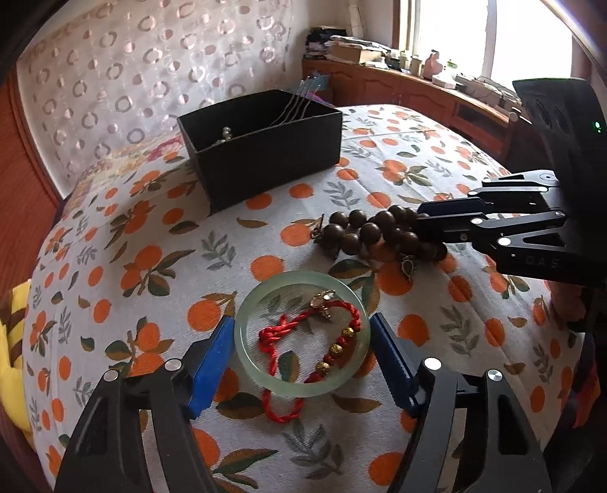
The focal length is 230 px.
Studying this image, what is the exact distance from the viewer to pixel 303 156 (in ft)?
0.609

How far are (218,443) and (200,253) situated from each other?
0.407 feet

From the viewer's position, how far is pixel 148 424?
0.084 m

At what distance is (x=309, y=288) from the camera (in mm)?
138

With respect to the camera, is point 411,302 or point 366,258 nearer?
point 411,302

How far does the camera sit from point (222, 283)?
0.141 meters

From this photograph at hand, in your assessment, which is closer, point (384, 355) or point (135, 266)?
point (384, 355)

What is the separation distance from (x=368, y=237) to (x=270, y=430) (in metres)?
0.126

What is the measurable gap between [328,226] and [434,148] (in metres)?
0.234

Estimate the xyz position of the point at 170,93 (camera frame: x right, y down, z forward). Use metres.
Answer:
(-1.054, -1.313, 1.290)

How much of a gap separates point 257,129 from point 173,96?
72.78 inches

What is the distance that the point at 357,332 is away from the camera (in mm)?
113

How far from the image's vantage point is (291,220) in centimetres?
17.2

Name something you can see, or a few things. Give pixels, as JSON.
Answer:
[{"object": "jade bangle", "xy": [302, 335]}]

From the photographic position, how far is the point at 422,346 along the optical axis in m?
0.113

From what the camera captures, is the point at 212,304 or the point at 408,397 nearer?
the point at 408,397

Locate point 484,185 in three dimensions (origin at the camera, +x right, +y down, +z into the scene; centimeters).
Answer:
(15.1, -6.0, 14.3)

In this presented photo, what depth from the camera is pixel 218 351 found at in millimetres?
92
